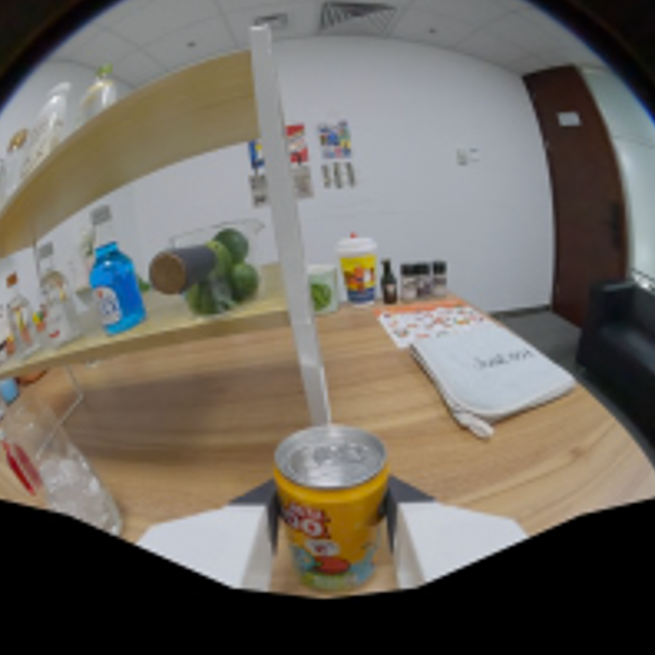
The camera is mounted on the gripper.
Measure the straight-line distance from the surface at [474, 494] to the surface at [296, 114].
Somewhere around 2148 millimeters.

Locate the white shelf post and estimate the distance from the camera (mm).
[292, 239], 145 millimeters

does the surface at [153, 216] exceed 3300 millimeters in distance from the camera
no

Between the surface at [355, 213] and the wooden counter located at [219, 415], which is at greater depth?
Looks like the surface at [355, 213].

